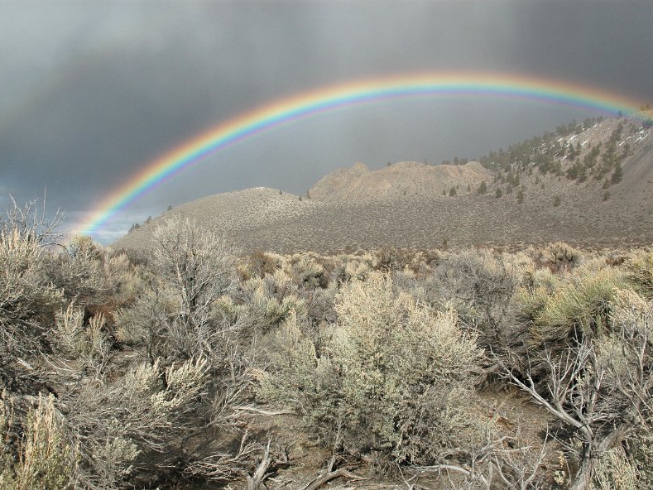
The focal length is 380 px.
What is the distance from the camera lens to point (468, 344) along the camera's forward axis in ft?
13.6

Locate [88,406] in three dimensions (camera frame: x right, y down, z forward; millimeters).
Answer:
(-2072, 1411, 3343)

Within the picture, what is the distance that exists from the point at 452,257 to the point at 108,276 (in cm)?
1132

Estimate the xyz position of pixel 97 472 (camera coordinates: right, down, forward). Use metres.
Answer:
(-1.83, 1.82, 3.07)

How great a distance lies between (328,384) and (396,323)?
3.35 ft

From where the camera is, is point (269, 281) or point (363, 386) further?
point (269, 281)

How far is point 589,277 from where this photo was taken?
6.26 metres

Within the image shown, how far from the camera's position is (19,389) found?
11.9ft

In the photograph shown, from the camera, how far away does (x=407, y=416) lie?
3833 mm

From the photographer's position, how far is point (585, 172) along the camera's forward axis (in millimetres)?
70337

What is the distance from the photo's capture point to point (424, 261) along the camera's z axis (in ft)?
78.8

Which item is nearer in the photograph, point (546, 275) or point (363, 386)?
point (363, 386)

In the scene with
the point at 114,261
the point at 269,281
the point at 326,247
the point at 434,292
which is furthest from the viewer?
the point at 326,247

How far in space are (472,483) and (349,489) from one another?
145cm

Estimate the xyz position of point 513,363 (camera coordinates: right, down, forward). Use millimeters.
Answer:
(3055, 1939, 6026)

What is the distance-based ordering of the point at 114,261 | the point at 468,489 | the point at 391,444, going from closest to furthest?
the point at 468,489
the point at 391,444
the point at 114,261

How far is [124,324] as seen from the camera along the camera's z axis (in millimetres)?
8138

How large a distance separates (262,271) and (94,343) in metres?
12.5

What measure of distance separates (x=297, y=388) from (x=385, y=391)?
1.14 m

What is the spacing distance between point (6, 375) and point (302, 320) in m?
5.75

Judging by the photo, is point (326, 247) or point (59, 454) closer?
point (59, 454)

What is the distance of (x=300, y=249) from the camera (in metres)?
43.6

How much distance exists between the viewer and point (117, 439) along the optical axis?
295 centimetres
